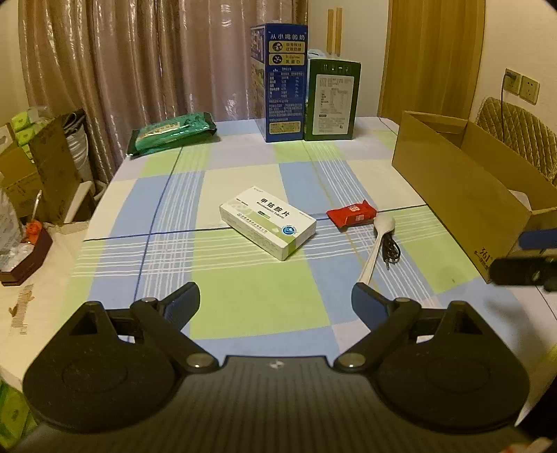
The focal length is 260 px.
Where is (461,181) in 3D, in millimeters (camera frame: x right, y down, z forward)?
(280, -63, 318)

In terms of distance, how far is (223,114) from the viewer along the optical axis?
4.741ft

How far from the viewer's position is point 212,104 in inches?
55.00

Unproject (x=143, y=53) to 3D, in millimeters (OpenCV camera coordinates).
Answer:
(-729, -928, 1064)

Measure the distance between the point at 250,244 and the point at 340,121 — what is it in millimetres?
403

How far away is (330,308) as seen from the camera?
0.272 m

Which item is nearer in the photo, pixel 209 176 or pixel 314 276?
pixel 314 276

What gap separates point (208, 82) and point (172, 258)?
4.378 feet

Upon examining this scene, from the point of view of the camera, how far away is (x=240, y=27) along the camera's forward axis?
44.04 inches

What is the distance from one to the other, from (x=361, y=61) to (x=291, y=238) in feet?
2.681

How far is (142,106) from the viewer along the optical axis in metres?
1.251

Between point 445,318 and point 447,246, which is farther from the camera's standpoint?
point 447,246

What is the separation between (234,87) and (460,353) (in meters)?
1.565

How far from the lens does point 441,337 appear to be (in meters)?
0.061

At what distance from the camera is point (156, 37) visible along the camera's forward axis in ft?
3.329

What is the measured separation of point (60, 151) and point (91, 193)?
12.08 inches

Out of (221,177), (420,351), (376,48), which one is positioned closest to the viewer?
(420,351)

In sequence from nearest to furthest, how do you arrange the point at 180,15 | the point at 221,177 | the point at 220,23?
the point at 221,177, the point at 180,15, the point at 220,23

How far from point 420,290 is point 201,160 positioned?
0.470m

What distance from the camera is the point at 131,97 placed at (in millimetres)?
1217

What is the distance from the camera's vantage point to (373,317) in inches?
4.14

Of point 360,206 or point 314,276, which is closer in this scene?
point 314,276

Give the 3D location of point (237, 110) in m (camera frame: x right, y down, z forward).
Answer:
(-0.235, -0.673, 1.444)
